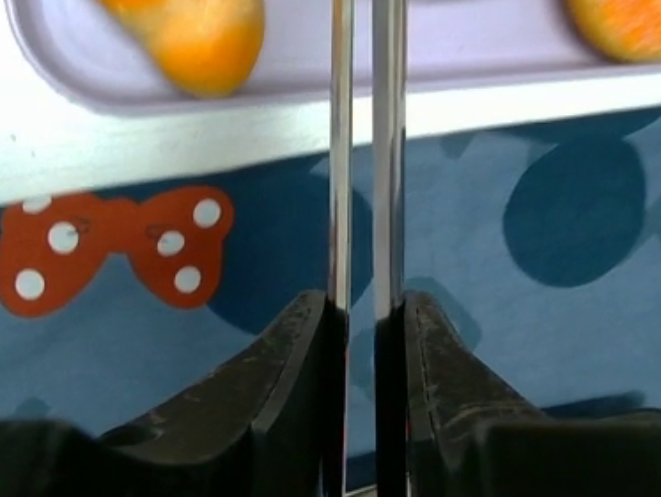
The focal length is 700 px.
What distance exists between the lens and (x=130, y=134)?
0.817 feet

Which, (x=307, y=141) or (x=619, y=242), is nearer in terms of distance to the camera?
(x=307, y=141)

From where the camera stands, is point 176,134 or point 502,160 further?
point 502,160

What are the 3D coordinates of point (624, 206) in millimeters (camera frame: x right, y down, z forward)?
(131, -19, 300)

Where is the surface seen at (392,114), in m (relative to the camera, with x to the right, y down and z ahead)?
(0.013, -0.028, 0.143)

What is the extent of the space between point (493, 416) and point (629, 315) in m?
0.265

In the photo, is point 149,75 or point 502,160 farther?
point 502,160

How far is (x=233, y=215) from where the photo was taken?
25.6 centimetres

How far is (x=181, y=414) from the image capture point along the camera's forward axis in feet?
0.276

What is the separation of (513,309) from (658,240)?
0.078 metres

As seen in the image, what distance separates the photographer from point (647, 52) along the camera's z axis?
260 millimetres

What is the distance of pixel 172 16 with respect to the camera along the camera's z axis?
21.5 cm

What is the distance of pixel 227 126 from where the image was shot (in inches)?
10.07

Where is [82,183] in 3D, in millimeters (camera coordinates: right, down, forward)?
(-86, -23, 250)

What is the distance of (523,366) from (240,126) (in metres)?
0.162

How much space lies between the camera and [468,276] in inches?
11.43

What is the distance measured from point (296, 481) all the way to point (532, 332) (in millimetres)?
226

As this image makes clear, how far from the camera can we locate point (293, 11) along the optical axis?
0.818ft

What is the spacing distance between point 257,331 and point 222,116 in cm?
8.3

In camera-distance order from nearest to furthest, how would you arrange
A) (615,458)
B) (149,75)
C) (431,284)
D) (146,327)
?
(615,458), (149,75), (146,327), (431,284)

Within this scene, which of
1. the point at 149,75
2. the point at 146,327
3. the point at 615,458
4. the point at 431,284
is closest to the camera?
the point at 615,458

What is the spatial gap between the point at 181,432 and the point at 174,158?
0.189 meters

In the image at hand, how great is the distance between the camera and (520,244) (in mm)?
292
